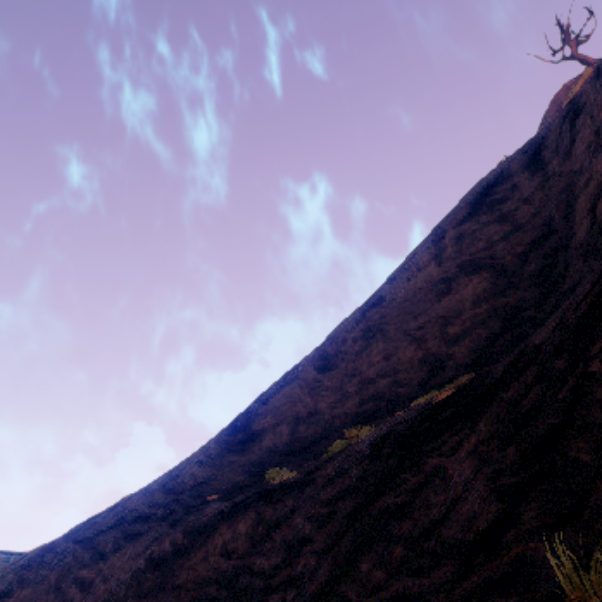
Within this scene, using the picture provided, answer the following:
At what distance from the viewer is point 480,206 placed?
580 inches

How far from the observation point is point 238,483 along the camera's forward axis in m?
13.0

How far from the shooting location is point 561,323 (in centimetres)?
640

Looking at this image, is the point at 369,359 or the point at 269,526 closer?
the point at 269,526

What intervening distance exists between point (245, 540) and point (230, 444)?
533 centimetres

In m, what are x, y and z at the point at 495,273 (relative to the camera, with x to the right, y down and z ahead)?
(4.67, -0.60, 12.73)

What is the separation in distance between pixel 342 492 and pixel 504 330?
5.14 m

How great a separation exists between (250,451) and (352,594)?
8.48 meters

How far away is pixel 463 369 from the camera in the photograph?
11.4 m

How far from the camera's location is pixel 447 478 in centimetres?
651

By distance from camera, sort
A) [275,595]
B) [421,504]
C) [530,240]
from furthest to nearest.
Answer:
[530,240] > [275,595] > [421,504]

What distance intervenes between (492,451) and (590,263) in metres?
5.15

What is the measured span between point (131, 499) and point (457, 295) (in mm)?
10675

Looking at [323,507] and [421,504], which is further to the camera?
[323,507]

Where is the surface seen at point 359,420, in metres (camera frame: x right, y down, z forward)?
(1.48, 2.93, 13.02)

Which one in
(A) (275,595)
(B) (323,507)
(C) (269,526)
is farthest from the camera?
(C) (269,526)

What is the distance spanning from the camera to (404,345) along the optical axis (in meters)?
13.8

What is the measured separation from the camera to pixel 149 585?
1063 cm

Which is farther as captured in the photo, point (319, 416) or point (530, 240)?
point (319, 416)

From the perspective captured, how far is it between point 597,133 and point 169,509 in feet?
41.7

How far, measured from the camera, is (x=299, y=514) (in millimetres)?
9427

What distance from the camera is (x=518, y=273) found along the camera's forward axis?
12.3 m

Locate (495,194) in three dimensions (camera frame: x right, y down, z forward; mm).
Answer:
(5264, -2773, 14556)
